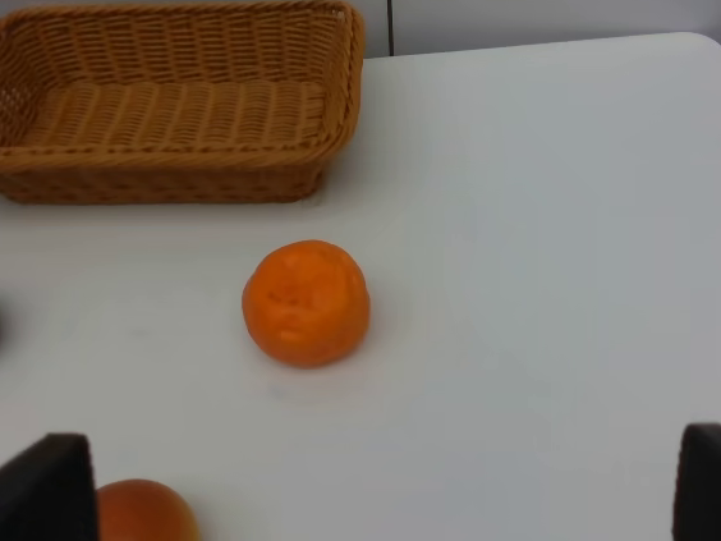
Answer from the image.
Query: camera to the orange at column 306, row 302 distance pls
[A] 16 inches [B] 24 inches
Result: [A]
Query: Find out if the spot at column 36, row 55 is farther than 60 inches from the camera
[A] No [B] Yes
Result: [A]
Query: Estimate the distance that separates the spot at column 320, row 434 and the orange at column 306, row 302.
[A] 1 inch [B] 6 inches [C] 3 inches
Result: [C]
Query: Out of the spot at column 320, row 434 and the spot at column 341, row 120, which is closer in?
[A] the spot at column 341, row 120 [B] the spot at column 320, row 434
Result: [B]
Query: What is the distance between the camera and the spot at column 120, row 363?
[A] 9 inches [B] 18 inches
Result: [B]
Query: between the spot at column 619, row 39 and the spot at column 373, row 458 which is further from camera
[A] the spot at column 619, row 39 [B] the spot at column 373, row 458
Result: [A]
